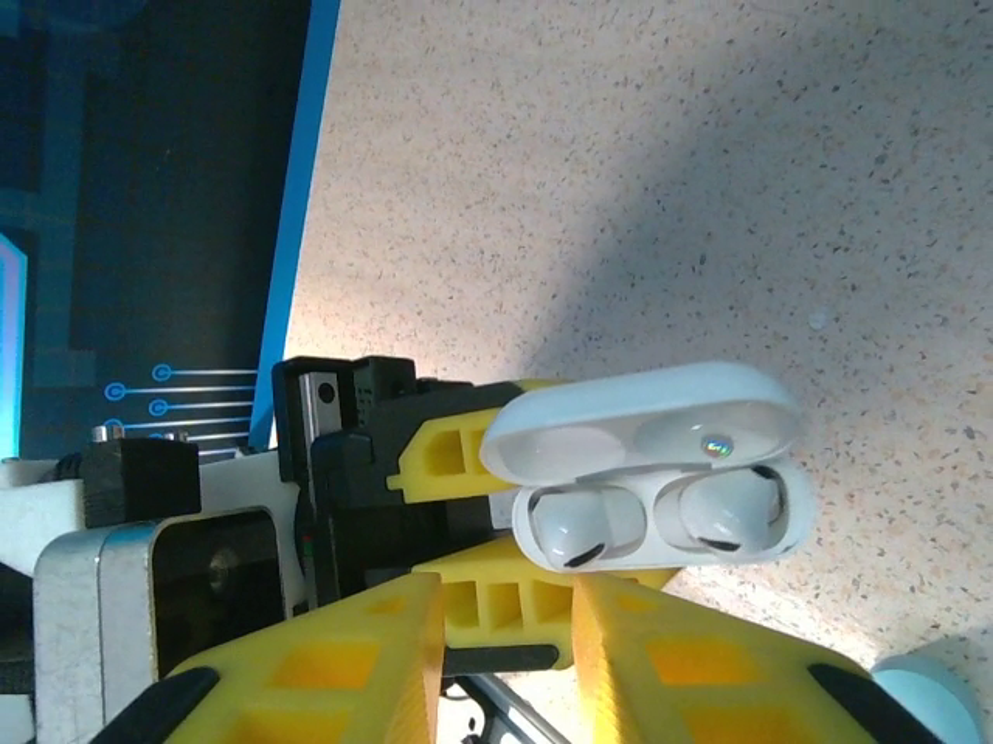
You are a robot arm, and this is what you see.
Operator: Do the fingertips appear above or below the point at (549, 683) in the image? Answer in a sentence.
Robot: In the image, the fingertips are above the point at (549, 683).
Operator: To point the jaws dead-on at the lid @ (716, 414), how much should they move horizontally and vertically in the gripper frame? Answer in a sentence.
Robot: You'd go 36 mm right and 20 mm up.
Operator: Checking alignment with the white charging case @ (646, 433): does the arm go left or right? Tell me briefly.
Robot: Right, no doubt.
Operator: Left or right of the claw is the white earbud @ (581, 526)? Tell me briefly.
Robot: right
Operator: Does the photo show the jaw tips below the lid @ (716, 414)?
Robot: Yes.
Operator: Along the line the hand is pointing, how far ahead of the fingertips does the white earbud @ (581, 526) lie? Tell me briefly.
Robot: 27 mm from the fingertips.
